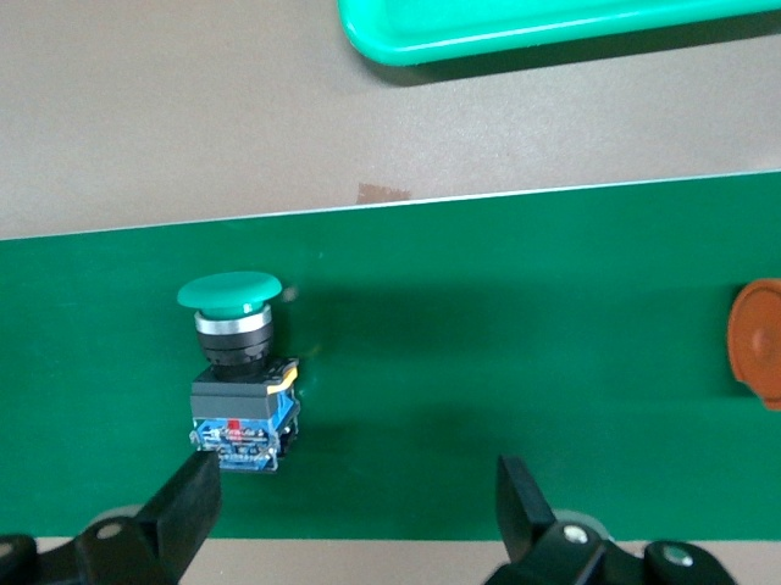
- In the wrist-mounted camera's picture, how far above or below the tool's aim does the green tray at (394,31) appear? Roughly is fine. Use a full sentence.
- The vertical component of the green tray at (394,31)'s offset from the gripper axis, in the wrist image, is 18 centimeters up.
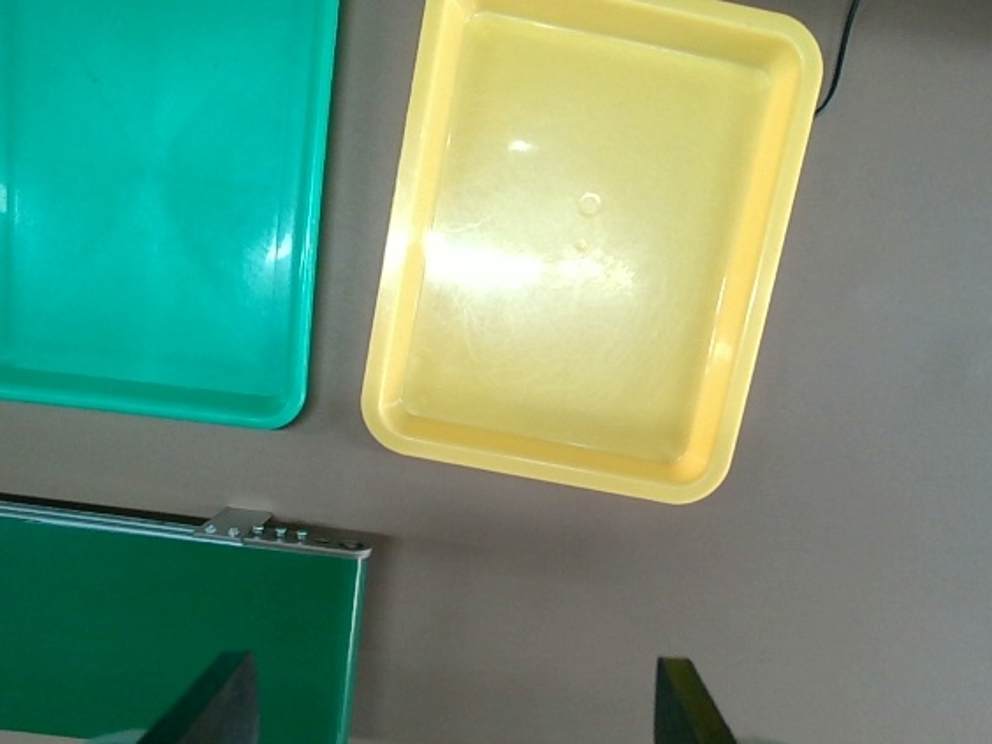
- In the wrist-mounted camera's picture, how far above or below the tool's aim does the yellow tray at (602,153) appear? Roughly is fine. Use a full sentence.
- The vertical component of the yellow tray's offset from the gripper axis, in the wrist image, is 21 centimeters up.
